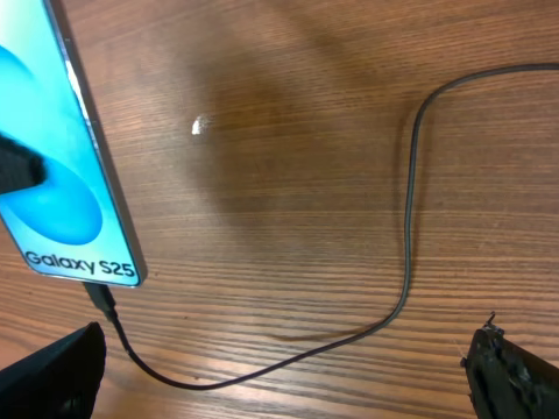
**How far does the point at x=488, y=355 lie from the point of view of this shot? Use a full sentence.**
The photo places the point at x=488, y=355 at a depth of 3.3 inches.

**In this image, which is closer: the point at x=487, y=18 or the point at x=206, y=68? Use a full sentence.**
In the depth comparison of the point at x=487, y=18 and the point at x=206, y=68, the closer one is the point at x=487, y=18.

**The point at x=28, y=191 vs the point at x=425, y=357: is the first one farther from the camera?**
No.

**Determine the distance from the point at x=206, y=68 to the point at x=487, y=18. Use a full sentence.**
The point at x=206, y=68 and the point at x=487, y=18 sit about 9.0 inches from each other.

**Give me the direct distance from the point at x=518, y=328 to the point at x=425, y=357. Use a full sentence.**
Taking depth into account, the point at x=518, y=328 and the point at x=425, y=357 are 2.7 inches apart.

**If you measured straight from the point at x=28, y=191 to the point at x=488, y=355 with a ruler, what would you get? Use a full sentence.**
The point at x=28, y=191 and the point at x=488, y=355 are 7.3 inches apart.

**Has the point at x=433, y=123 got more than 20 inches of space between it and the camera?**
No.

